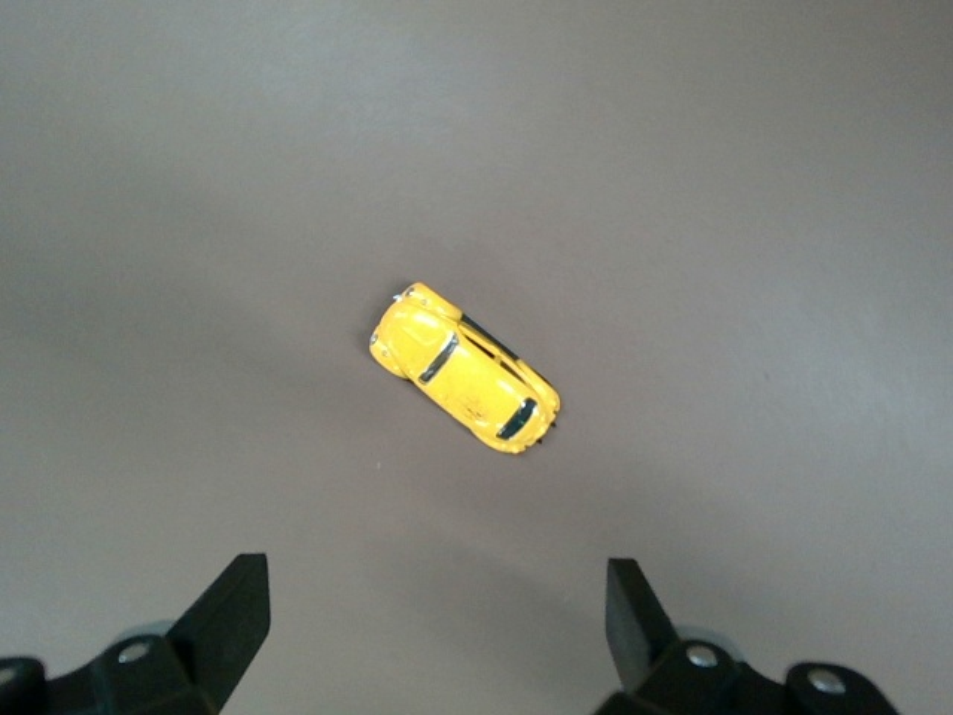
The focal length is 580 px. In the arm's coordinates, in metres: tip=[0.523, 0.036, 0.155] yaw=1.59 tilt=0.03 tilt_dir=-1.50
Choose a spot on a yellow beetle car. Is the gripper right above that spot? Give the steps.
Yellow beetle car: at (425, 341)
Going straight down, the gripper lands at: (466, 432)
Offset right in the image ≈ -0.019 m
Offset up in the image ≈ 0.053 m
Image right, in the arm's axes = (cos(yaw), sin(yaw)) = (cos(1.59), sin(1.59)) = (-0.019, 1.000)
Image up, in the arm's axes = (-sin(yaw), cos(yaw)) = (-1.000, -0.019)
Move = offset right × image right + offset up × image up = -0.019 × (-0.019, 1.000) + 0.053 × (-1.000, -0.019) = (-0.053, -0.020) m
Target = tip + move = (0.523, 0.036) + (-0.053, -0.020) = (0.470, 0.016) m
Distance to move = √((-0.053)² + (-0.020)²) = 0.057 m
Lined up (within 0.02 m)? 0.057 ≥ 0.02, so no
